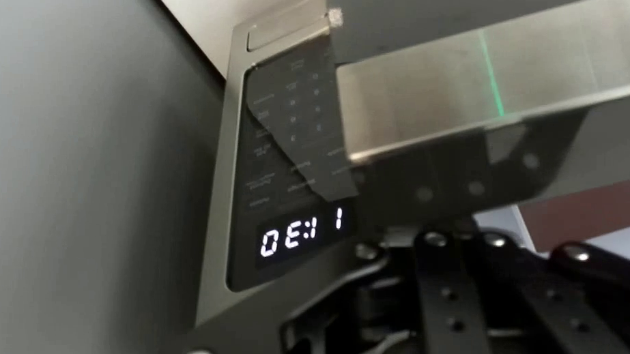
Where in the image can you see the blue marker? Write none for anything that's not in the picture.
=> none
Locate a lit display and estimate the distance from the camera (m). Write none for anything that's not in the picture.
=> [302, 236], 0.23 m
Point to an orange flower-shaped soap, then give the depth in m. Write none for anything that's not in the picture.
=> none
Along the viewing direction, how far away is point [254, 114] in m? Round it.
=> 0.30 m
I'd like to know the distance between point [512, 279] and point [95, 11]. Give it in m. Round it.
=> 0.31 m
